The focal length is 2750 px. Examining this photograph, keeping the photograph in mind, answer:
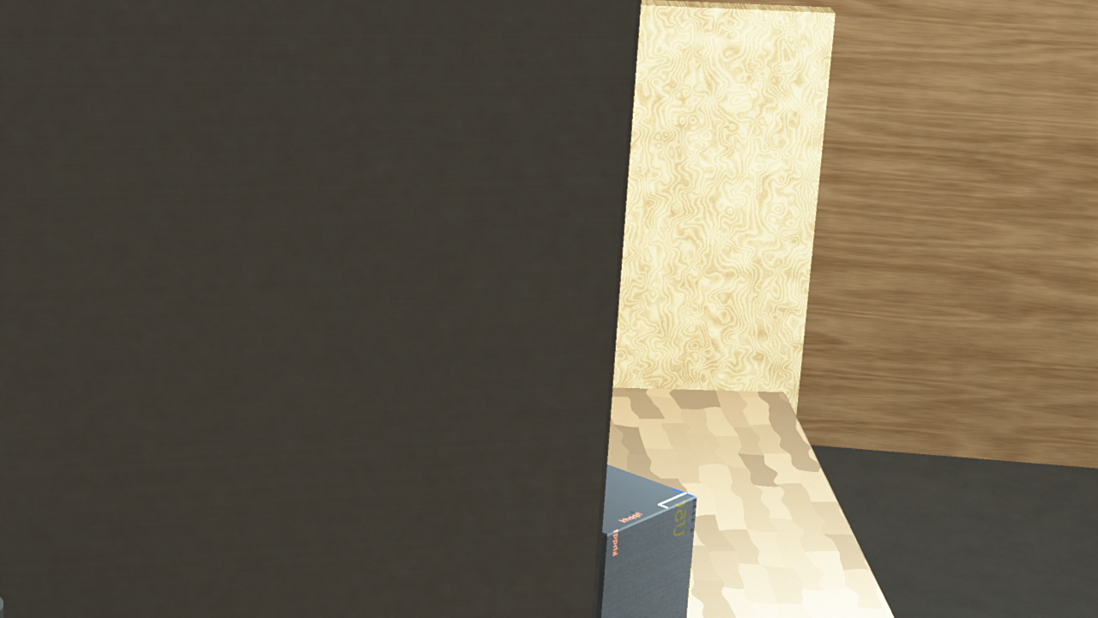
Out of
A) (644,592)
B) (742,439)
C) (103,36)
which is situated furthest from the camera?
(742,439)

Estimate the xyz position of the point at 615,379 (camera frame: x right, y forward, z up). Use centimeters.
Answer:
(5.2, 215.0, -5.5)

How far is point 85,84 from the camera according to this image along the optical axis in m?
1.05

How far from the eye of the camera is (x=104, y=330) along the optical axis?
108.7 centimetres

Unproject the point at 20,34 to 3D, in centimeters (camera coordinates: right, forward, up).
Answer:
(-20.0, 103.9, 10.4)

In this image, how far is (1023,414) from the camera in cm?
438.3

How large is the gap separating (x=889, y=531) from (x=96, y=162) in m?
3.14

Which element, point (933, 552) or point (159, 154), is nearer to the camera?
point (159, 154)

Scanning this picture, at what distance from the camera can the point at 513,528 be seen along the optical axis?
1172 millimetres

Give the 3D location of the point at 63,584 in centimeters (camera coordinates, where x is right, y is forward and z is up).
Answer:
(-19.8, 111.7, -11.2)

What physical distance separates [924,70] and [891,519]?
690 mm

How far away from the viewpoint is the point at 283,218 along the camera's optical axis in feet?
3.59

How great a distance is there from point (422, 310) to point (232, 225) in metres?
0.09

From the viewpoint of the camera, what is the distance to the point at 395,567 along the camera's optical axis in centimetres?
116.1

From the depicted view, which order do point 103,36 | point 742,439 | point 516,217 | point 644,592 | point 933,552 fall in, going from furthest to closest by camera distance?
point 933,552, point 742,439, point 644,592, point 516,217, point 103,36

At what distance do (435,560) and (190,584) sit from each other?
0.343 feet

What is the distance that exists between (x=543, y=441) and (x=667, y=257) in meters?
0.97

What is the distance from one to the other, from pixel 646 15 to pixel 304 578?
3.227 ft

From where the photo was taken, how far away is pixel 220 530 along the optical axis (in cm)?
113.1

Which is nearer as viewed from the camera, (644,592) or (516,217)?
(516,217)

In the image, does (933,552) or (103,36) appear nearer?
(103,36)

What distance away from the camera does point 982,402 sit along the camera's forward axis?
4381 mm

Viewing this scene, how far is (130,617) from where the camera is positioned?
3.711ft
